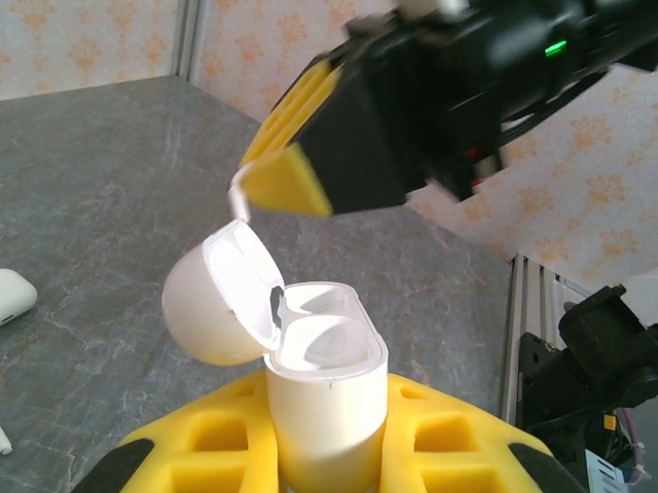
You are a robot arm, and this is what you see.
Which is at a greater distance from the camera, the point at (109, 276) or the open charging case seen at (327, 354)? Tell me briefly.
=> The point at (109, 276) is more distant.
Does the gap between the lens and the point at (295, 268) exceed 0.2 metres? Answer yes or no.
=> Yes.
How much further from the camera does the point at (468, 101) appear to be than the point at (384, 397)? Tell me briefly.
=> About 0.069 metres.
